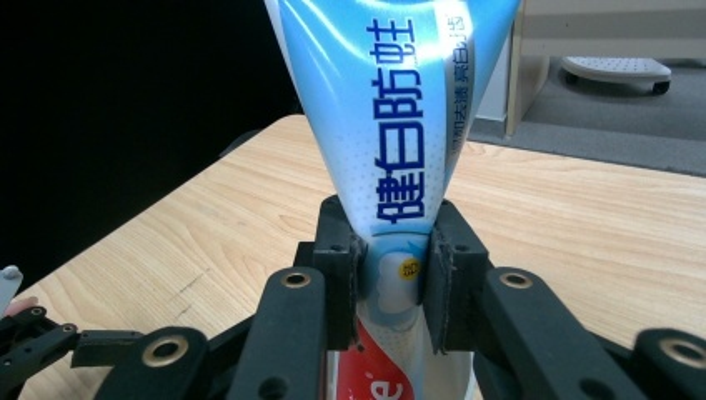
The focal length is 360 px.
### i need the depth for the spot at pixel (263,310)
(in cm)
6.2 centimeters

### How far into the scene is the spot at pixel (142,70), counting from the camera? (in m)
1.069 meters

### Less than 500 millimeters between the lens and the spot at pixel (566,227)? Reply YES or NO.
YES

